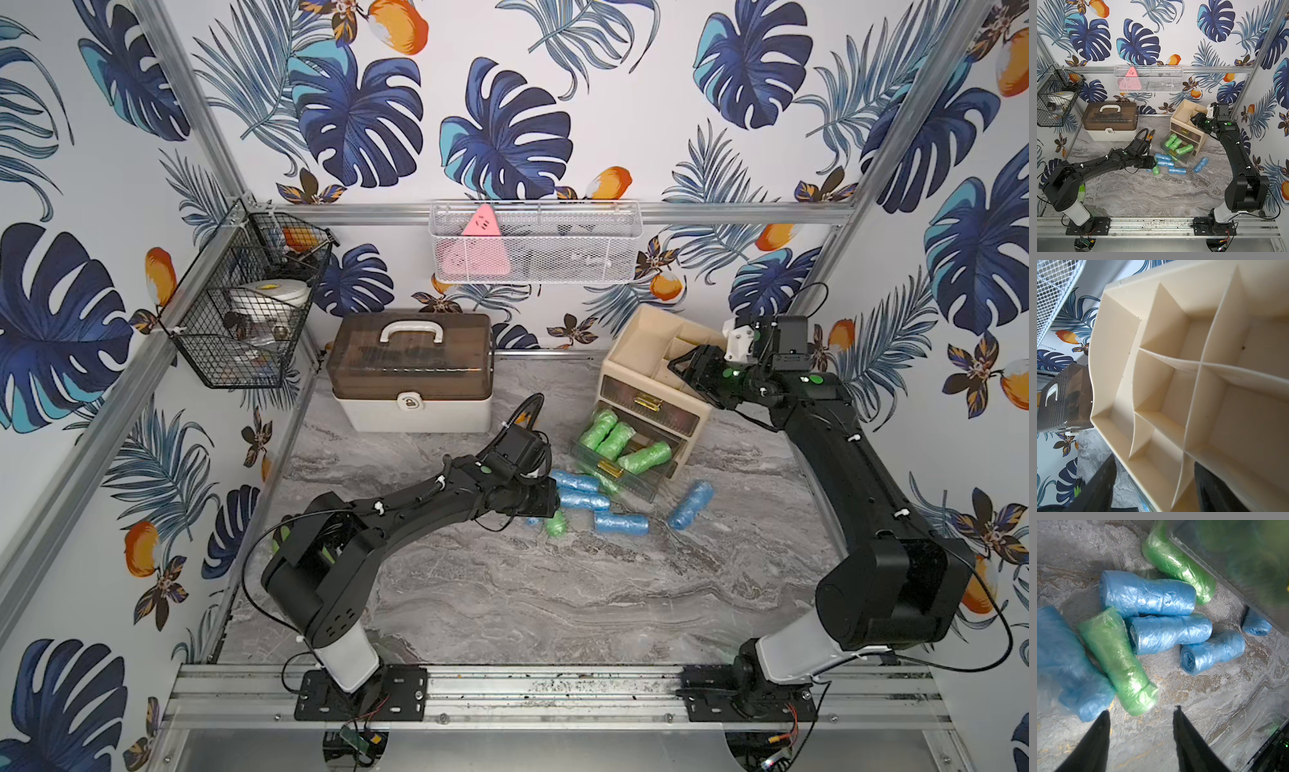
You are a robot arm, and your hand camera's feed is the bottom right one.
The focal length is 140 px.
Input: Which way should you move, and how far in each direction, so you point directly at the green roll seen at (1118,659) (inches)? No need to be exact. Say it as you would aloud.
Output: One inch left; zero inches up.
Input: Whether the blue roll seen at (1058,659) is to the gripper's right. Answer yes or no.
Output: No.
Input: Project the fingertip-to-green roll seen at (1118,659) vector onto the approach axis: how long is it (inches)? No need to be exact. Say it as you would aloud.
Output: Two inches.
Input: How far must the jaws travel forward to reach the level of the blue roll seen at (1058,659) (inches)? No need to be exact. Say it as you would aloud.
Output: One inch.
